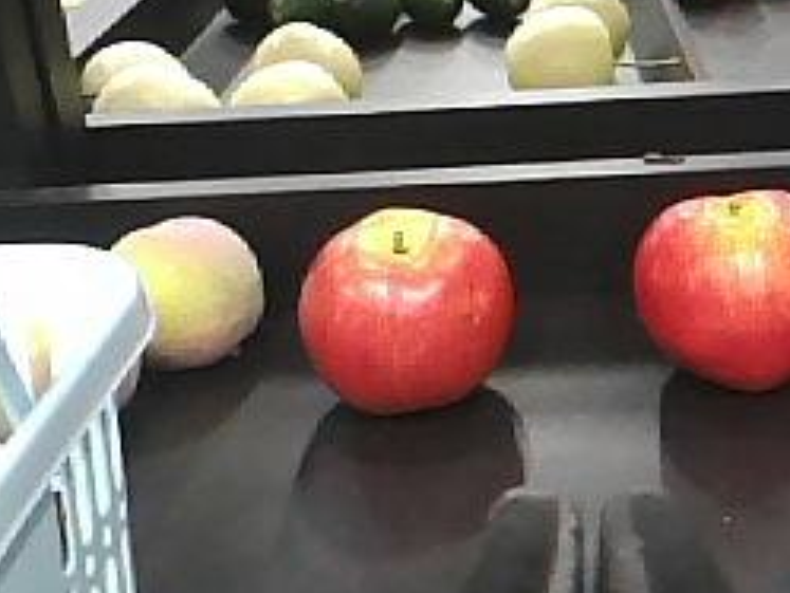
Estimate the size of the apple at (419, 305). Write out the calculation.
True span ≈ 9.7 cm
Opposite edges: (302, 335), (511, 283)
Span in pixels = √((511 − 302)² + (335 − 283)²) = 215 px
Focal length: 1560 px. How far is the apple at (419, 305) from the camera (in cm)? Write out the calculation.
Distance = focal length × true span / span in pixels = 1560 × 9.7 / 215 = 70.4 cm
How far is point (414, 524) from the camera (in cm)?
64.0
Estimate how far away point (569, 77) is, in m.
1.03
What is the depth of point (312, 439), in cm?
71.1
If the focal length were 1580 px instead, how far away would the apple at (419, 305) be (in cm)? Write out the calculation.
Distance = focal length × true span / span in pixels = 1580 × 9.7 / 215 = 71.3 cm
